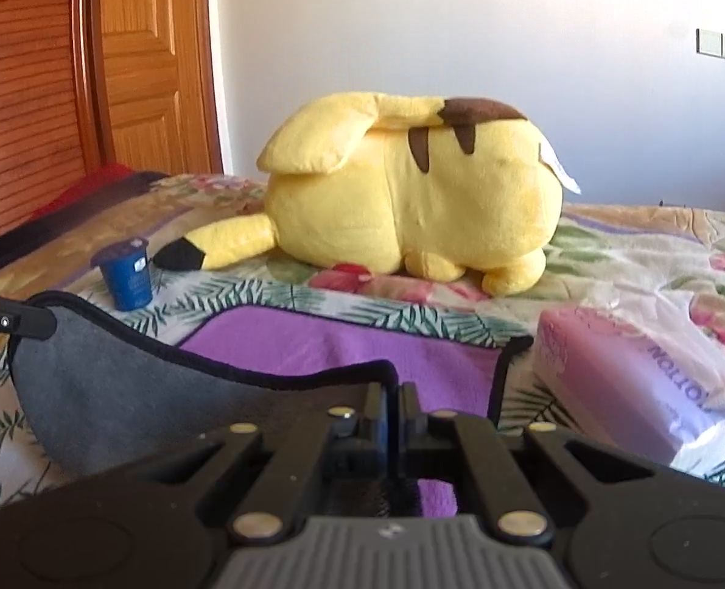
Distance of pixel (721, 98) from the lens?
I'd estimate 0.97 m.
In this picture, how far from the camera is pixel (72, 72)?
It's about 0.71 m away.
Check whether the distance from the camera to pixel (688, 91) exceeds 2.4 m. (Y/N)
N
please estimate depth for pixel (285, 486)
Maybe 0.07 m.
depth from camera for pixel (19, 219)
0.69 m, roughly.
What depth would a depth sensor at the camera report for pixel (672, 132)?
Roughly 1.10 m from the viewpoint.
